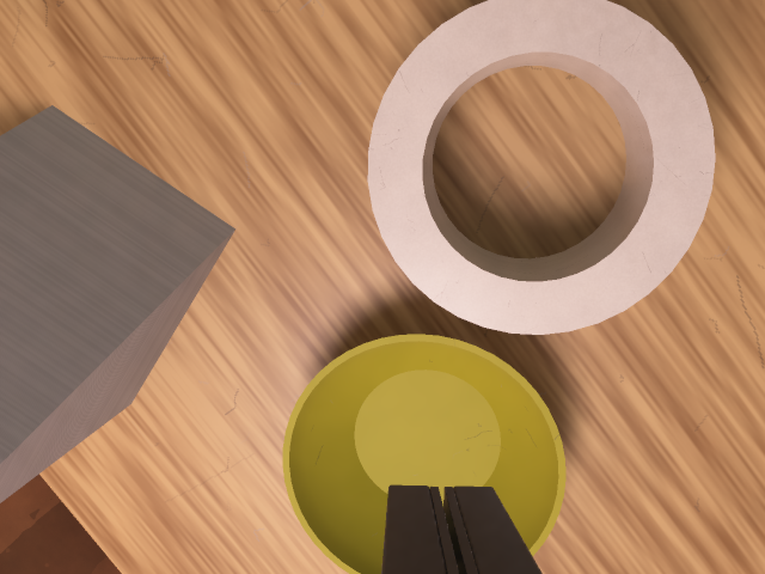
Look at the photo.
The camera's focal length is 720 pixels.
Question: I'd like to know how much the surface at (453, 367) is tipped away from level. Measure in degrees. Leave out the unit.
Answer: 49

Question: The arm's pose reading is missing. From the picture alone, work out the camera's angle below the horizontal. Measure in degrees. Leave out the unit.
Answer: 76

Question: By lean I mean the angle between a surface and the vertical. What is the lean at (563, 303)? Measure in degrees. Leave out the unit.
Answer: 90

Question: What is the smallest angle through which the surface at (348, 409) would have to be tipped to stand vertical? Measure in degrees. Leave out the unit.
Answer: 41

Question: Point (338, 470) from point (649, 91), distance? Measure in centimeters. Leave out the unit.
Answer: 19.6

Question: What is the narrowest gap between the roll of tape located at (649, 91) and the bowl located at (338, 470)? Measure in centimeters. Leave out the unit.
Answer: 1.2

